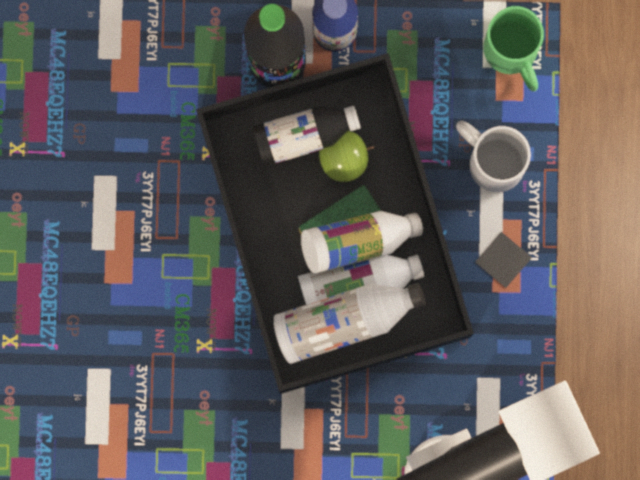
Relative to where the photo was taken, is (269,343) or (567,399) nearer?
(567,399)

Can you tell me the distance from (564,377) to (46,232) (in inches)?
43.17

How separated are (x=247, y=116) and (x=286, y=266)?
0.206m

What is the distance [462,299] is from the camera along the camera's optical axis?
3265 millimetres

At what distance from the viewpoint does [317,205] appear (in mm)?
3351

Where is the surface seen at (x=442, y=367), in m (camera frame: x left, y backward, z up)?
(-0.160, -3.330, -0.167)

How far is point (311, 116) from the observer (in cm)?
326.3

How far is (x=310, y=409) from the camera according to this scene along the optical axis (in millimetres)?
3325

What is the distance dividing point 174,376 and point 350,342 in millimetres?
256

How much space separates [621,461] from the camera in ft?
13.447

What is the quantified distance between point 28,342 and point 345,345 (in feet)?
1.398

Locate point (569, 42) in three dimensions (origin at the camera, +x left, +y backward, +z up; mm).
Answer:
(-408, -4173, 323)

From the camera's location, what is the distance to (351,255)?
3245 mm

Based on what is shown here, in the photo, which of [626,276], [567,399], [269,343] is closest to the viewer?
[567,399]

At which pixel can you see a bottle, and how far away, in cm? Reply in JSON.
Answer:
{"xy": [357, 239], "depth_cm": 324.2}

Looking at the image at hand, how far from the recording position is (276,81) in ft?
10.866

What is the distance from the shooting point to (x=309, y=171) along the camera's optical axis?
335.6 centimetres

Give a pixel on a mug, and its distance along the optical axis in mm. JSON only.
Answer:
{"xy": [496, 156], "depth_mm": 3356}
